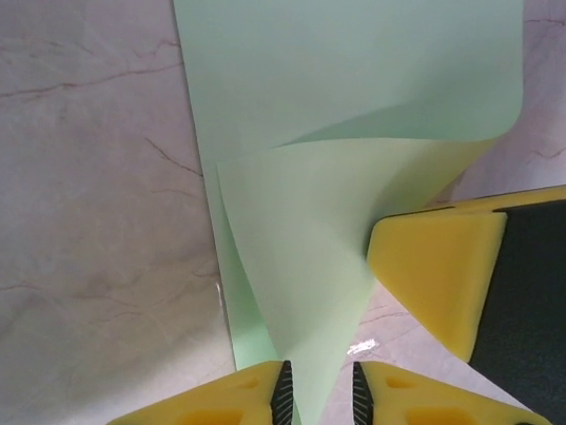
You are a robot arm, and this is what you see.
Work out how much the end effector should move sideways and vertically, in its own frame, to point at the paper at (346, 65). 0.6 cm right, then 6.4 cm up
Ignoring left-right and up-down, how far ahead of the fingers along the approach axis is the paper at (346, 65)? 3.2 cm
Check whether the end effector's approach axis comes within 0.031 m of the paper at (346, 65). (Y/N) N
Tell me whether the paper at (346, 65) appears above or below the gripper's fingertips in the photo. above
